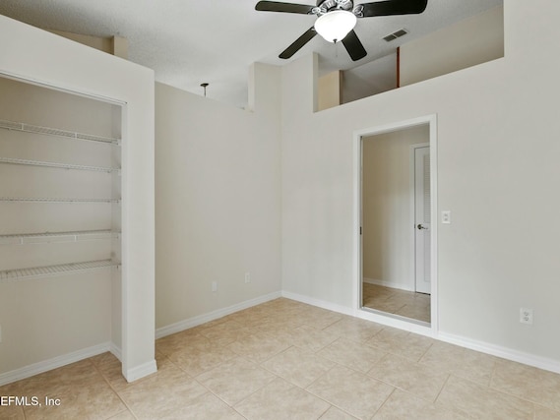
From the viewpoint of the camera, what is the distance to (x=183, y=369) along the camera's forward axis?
2371mm

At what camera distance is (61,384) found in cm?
214

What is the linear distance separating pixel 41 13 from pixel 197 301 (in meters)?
3.14

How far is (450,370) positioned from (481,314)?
0.65 meters

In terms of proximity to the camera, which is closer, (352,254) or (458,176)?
(458,176)

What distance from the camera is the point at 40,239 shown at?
6.90 ft

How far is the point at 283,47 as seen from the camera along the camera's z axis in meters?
3.51

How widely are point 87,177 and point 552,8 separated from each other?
4091mm

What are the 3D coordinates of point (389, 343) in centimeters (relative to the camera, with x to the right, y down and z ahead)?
(105, 129, 285)

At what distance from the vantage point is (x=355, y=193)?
3515 millimetres

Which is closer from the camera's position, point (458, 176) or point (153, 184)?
point (153, 184)

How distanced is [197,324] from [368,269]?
307 cm

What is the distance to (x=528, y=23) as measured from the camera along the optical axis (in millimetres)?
2482

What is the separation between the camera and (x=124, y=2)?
2.47m

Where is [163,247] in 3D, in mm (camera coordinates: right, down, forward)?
(-1216, 392, 2985)

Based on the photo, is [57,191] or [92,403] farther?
[57,191]

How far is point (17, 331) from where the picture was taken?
7.11 feet

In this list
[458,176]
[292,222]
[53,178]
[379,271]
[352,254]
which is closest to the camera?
[53,178]

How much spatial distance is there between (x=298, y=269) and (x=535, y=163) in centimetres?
274

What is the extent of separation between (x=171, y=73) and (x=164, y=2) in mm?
1499

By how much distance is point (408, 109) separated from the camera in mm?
3107

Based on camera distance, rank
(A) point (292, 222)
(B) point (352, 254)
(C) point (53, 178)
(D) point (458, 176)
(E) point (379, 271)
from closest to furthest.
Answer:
(C) point (53, 178) < (D) point (458, 176) < (B) point (352, 254) < (A) point (292, 222) < (E) point (379, 271)

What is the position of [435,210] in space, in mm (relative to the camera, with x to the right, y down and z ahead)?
(1541, 1, 2956)
